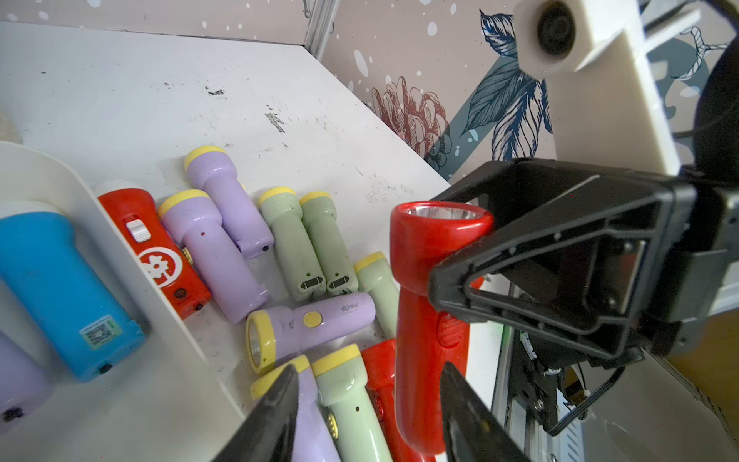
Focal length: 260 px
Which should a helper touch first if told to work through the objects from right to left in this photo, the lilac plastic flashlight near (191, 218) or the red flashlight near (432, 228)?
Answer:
The red flashlight
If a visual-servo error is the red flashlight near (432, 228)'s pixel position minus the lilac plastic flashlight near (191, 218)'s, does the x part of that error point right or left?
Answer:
Right
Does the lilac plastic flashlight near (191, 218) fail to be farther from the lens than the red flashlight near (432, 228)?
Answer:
No
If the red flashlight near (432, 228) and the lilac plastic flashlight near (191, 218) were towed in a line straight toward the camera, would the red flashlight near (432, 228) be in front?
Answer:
Yes
